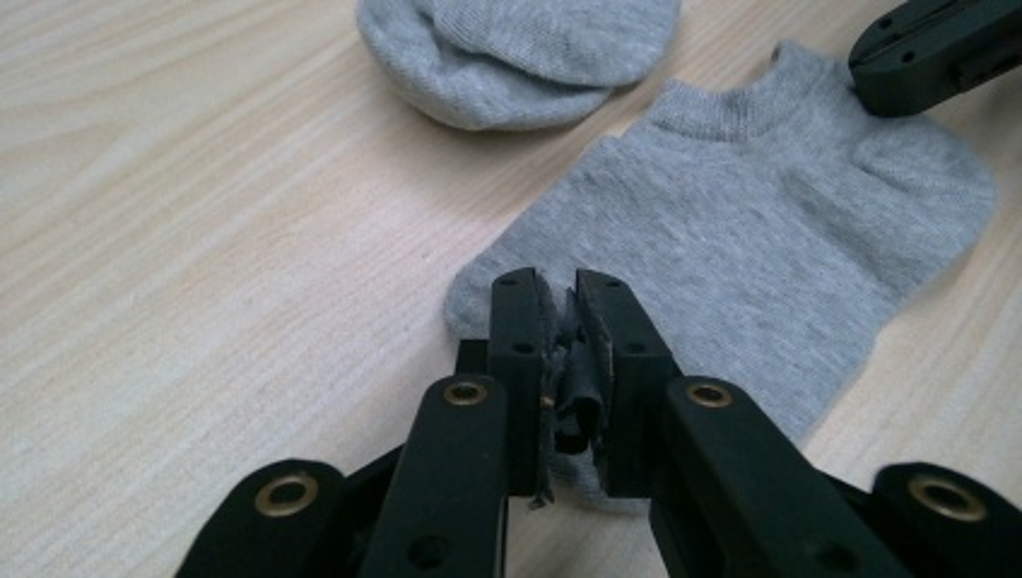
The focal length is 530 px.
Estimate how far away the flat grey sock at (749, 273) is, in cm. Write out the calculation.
Physical size ≈ 8.0 cm
Opposite edges: (601, 145), (858, 368)
Apparent size = sqrt((858 - 601)^2 + (368 - 145)^2) = 340 px
Depth = focal length * physical size / apparent size = 530 * 8.0 / 340 = 12.5 cm
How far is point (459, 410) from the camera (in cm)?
6.6
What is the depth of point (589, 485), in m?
0.098
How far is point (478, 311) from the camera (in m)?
0.113
